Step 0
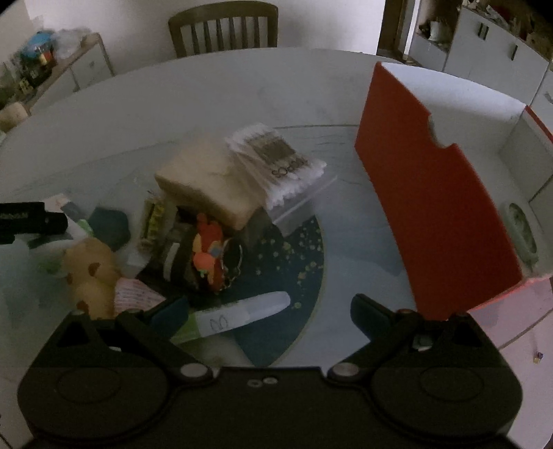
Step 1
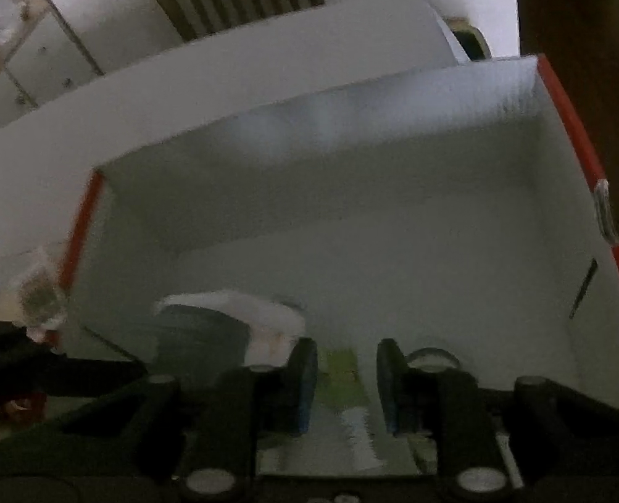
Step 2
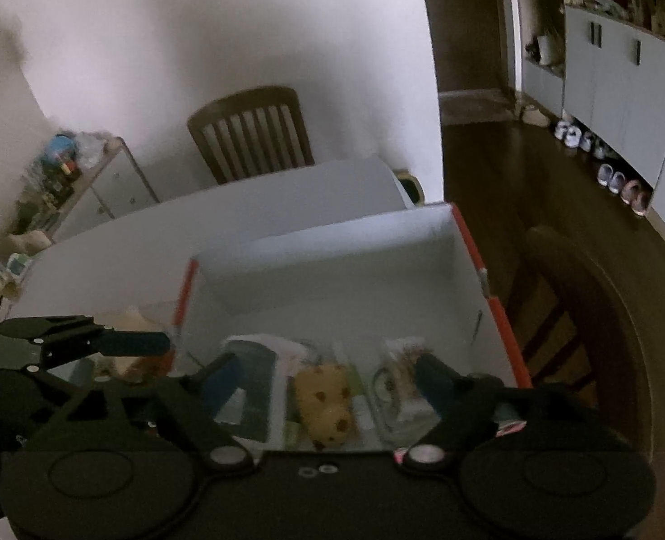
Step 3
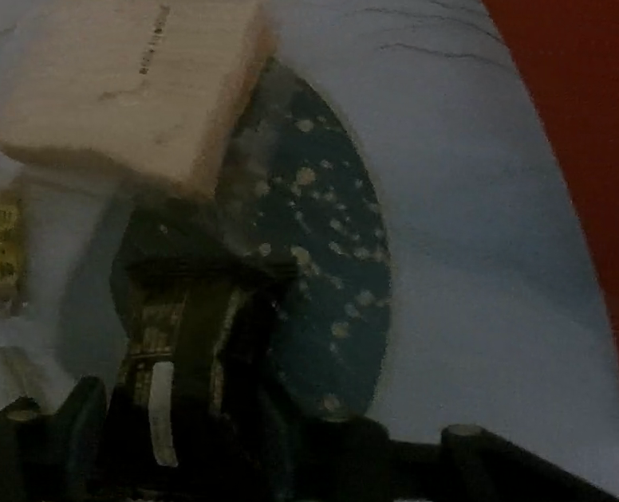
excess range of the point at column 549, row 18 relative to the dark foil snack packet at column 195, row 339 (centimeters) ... 3.0
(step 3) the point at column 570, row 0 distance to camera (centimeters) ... 15.0
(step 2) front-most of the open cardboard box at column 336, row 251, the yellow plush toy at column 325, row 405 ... yellow plush toy
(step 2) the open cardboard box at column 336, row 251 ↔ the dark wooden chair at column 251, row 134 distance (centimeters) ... 105.3
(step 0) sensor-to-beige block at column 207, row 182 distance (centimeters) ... 20.9
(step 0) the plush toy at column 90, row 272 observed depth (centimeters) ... 15.3
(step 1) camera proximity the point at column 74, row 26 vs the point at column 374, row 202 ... point at column 374, row 202
